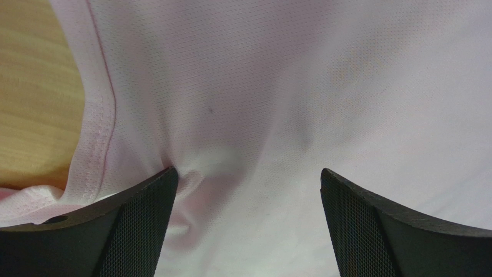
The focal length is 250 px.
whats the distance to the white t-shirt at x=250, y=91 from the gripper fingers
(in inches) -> It's 1.9 inches.
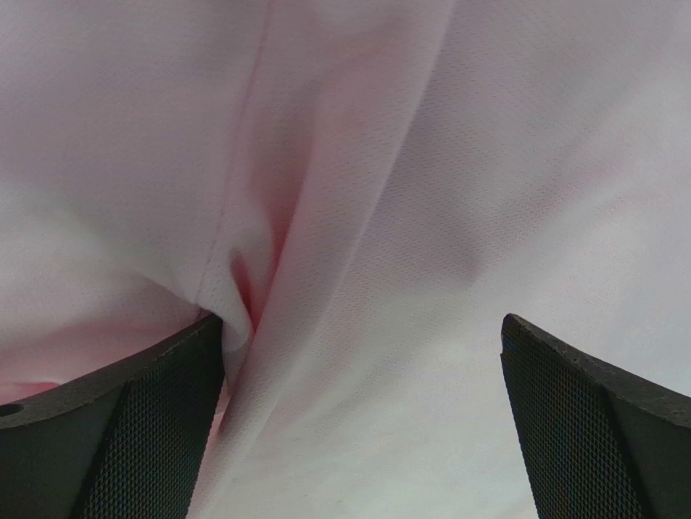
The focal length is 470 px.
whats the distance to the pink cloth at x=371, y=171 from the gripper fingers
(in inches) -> It's 1.9 inches.
